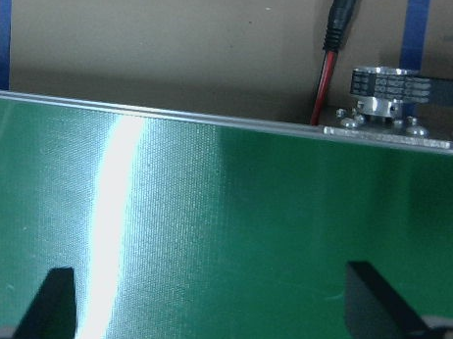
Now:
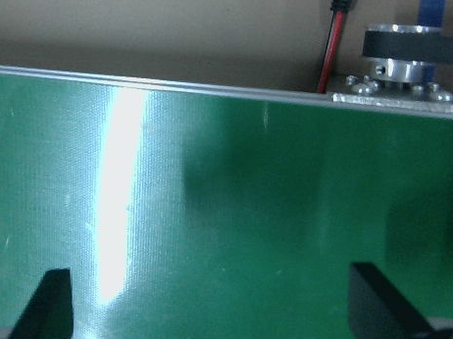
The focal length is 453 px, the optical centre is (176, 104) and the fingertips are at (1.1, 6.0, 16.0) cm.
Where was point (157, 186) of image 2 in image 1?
[154, 201]
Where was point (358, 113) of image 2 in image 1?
[345, 144]
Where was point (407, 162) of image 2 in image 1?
[387, 187]
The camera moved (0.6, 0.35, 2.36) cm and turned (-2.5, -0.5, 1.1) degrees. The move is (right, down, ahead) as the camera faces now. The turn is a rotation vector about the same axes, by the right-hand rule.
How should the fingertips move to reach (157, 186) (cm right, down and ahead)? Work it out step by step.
In image 1: (154, 201)
Lens distortion: small
Without the rotation = (154, 201) rotated by (2.5, 0.5, -1.1) degrees = (160, 181)
Parallax in y = 181 - 186 = -5 px, too small to triangulate
Depth by eye ≈ 18.1 cm
Right of the camera = (x - centre x) × depth / focal length = (157 - 176) × 18.1 / 453 = -0.8 cm
Down from the camera = (y - centre y) × depth / focal length = (186 - 104) × 18.1 / 453 = 3.3 cm
From the fingertips = (right, down, depth) - fingertips = (-0.8, 3.3, 18.1) - (1.1, 6.0, 16.0) = (-1.9, -2.7, 2.1) cm
Between the fingers? no
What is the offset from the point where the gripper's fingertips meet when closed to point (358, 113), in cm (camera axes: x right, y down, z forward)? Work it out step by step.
In image 1: (345, 144)
Lens distortion: small
Without the rotation = (345, 144) rotated by (2.5, 0.5, -1.1) degrees = (350, 121)
Parallax in x = 350 - 358 = -8 px, too small to triangulate
Depth by eye ≈ 15.3 cm
Right of the camera = (x - centre x) × depth / focal length = (358 - 176) × 15.3 / 453 = 6.1 cm
Down from the camera = (y - centre y) × depth / focal length = (113 - 104) × 15.3 / 453 = 0.3 cm
From the fingertips = (right, down, depth) - fingertips = (6.1, 0.3, 15.3) - (1.1, 6.0, 16.0) = (5.0, -5.7, -0.7) cm
Between the fingers? no
